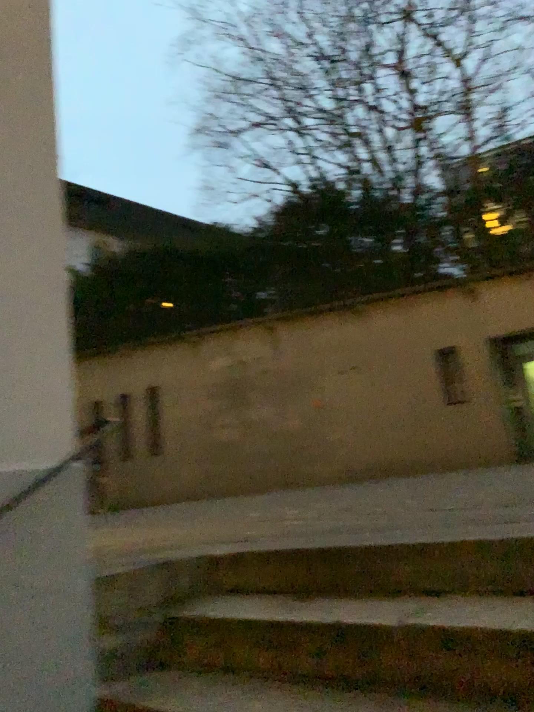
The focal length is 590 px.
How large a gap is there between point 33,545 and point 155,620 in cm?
48

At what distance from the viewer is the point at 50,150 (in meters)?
2.14

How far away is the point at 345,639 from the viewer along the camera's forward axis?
1.73 m

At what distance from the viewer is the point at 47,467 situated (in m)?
1.87

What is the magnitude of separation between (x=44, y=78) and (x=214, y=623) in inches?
81.2

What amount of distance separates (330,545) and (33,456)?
3.32ft

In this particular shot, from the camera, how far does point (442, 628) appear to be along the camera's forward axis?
154 centimetres

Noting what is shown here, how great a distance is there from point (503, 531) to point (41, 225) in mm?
1799

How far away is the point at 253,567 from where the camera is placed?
7.23ft

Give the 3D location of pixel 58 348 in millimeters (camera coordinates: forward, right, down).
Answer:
(1972, -687, -2)

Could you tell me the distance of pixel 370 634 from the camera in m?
1.69

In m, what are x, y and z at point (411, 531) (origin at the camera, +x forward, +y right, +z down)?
(2.11, 0.52, 0.65)

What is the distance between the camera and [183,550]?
2.32m

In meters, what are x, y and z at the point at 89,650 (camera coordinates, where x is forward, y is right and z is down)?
(1.90, -0.56, 0.97)

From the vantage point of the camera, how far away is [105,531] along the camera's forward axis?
98.7 inches

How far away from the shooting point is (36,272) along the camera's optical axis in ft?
6.56

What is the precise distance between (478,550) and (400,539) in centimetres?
27
